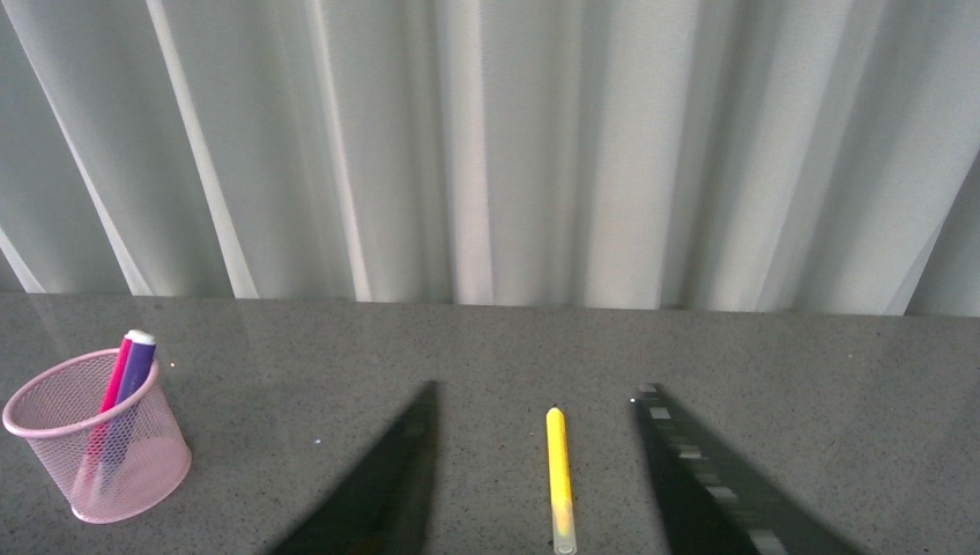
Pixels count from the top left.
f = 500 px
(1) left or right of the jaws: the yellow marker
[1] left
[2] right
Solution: 2
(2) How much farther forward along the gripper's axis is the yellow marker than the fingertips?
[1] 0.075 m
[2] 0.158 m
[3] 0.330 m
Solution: 2
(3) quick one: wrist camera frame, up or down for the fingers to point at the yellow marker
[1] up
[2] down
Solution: 2
